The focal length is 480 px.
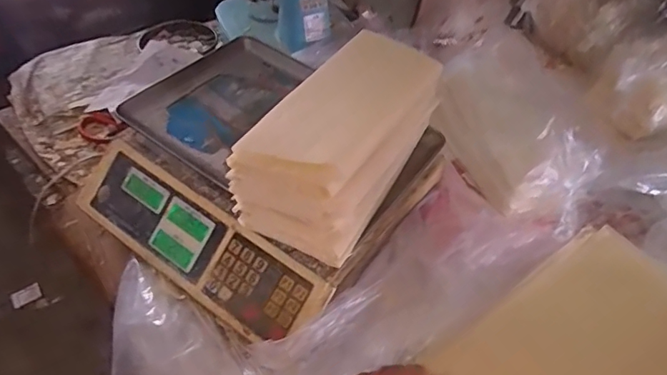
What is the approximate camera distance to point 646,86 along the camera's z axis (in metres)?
0.71

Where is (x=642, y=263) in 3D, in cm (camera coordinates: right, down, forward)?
(38.5, 9.5, 57.7)

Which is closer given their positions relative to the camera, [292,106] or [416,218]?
[292,106]

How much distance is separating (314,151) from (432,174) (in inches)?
8.99

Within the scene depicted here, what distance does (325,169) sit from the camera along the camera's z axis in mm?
395

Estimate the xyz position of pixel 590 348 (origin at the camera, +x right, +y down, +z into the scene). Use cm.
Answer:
(31.8, 20.0, 57.5)

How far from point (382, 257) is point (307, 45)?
42.0 cm

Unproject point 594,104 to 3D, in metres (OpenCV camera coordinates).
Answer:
(0.424, -0.135, 0.760)

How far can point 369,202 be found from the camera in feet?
1.56

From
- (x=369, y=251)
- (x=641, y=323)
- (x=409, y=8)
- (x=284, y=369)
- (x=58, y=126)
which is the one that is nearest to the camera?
(x=284, y=369)

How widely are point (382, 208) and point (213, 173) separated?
0.19m

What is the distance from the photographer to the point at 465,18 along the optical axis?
2.891 feet

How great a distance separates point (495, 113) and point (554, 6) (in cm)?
29.2

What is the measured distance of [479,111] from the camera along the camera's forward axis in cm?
70.1

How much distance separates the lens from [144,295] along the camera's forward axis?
494mm

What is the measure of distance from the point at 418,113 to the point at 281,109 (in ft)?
0.53

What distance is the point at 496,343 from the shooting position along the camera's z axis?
23.62 inches

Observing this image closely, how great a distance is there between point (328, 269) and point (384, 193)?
0.10 meters

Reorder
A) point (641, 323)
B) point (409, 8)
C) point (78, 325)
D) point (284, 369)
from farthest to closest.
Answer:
point (78, 325), point (409, 8), point (641, 323), point (284, 369)

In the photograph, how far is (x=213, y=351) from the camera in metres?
0.46

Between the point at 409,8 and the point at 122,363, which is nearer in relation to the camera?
the point at 122,363

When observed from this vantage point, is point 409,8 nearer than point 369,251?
No

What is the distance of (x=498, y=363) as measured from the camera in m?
0.60
